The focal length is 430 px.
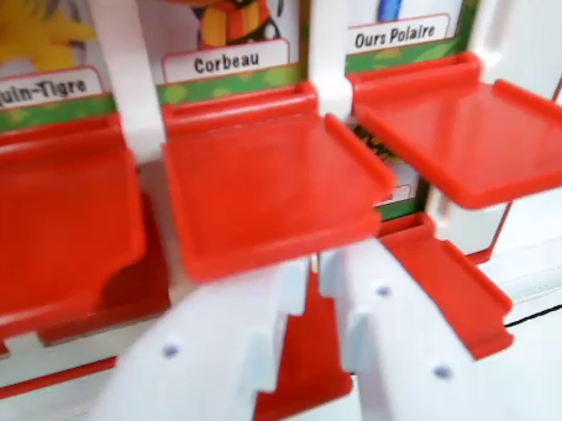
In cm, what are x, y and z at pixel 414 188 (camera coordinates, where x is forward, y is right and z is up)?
(10.6, 3.3, 0.6)

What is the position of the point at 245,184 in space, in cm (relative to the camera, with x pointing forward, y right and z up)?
(5.7, -0.5, 0.3)

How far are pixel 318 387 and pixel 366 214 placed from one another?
4.2cm

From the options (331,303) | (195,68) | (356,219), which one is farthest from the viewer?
(331,303)

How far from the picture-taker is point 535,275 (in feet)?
0.444

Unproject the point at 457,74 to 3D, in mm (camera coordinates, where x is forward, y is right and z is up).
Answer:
(77, 32, 24)

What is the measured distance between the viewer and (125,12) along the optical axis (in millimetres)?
57

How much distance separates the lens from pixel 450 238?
0.110m

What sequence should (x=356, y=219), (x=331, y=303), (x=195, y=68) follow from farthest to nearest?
(x=331, y=303)
(x=195, y=68)
(x=356, y=219)

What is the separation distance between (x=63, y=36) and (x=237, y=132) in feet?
0.095

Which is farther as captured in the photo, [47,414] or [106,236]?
[47,414]

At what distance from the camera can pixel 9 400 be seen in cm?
9.9

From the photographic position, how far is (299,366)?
0.082 meters

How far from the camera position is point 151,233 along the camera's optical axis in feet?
0.264

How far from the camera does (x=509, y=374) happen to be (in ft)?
0.469

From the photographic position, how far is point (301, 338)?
3.39 inches

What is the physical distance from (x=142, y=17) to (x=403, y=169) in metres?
0.067

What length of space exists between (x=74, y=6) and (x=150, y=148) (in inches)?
0.89

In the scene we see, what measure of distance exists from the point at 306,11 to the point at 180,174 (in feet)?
0.116

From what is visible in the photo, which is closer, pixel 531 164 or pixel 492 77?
pixel 531 164

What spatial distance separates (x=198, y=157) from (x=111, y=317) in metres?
0.046

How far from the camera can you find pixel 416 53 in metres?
0.081
